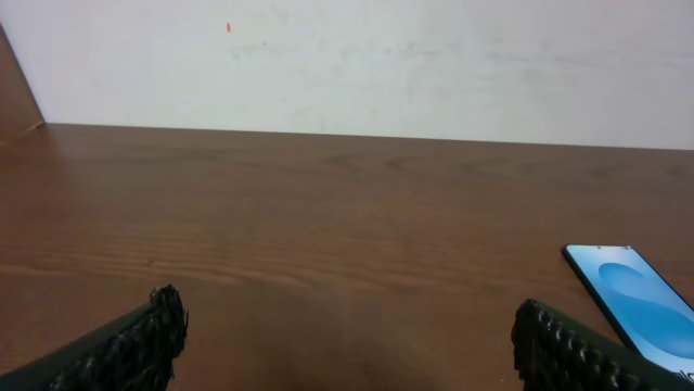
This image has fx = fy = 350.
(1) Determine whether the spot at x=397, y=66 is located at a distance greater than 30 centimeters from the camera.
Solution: yes
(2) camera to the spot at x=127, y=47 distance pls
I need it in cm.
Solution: 54.7 centimeters
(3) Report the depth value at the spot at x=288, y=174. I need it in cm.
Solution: 49.7 centimeters
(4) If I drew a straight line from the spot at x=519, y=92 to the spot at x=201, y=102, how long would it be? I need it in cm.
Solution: 53.1 centimeters
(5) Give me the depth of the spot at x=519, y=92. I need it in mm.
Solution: 576 millimeters
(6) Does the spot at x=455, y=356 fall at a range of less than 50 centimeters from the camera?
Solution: yes
